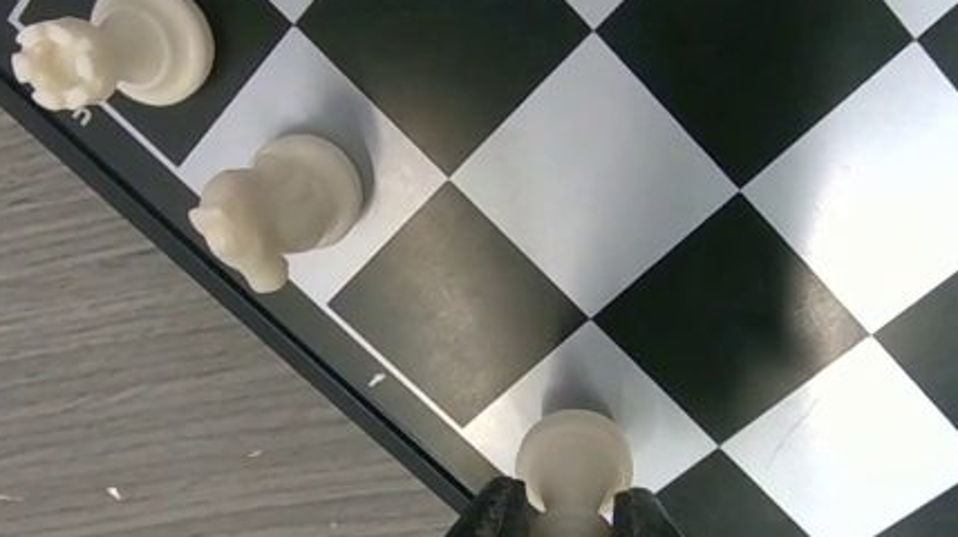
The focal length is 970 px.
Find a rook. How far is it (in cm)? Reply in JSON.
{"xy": [113, 50], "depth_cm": 12.8}
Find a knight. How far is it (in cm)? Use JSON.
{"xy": [280, 206], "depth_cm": 13.5}
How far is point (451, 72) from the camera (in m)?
0.143
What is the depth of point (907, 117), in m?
0.137
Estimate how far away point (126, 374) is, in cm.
19.5
